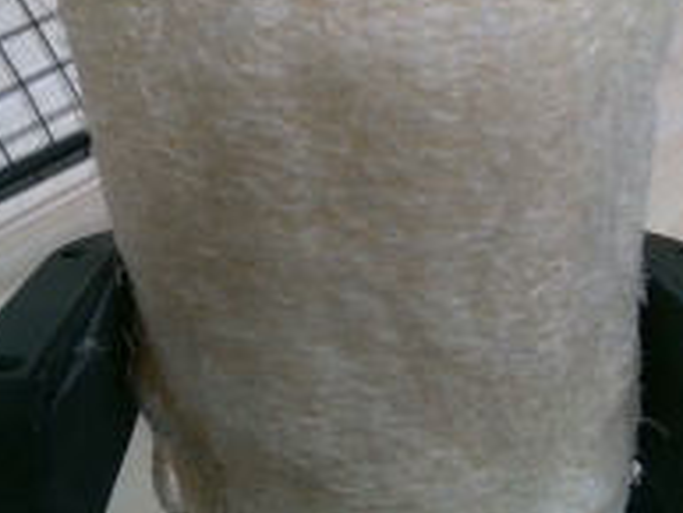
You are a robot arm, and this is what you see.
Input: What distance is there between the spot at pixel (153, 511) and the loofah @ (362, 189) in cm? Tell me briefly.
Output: Close to 20.4 centimetres.
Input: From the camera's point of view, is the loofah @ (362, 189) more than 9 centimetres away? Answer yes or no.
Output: No.
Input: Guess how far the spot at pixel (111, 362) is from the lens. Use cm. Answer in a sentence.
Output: Its depth is about 7.8 centimetres.
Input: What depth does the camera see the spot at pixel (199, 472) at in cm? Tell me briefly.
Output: 6.8 centimetres or so.
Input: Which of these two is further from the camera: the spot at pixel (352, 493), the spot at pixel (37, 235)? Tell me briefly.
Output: The spot at pixel (37, 235), I'd say.
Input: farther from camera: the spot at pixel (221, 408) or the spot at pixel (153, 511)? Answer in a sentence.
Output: The spot at pixel (153, 511) sits farther back.
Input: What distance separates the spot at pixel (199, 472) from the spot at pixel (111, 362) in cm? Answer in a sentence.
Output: The distance is about 1.7 centimetres.
